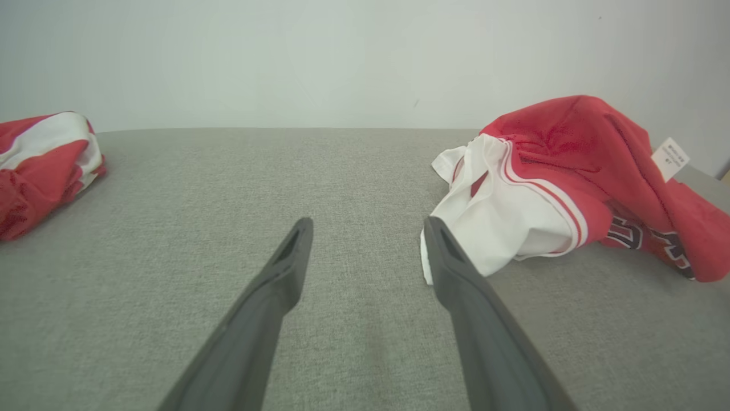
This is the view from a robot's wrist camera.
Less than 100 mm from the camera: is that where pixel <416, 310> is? No
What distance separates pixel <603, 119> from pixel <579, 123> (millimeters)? Roughly 19 mm
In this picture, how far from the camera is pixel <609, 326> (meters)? Roughly 0.193 m
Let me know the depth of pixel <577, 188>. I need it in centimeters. Roughly 21.3 cm
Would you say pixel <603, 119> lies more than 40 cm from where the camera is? No
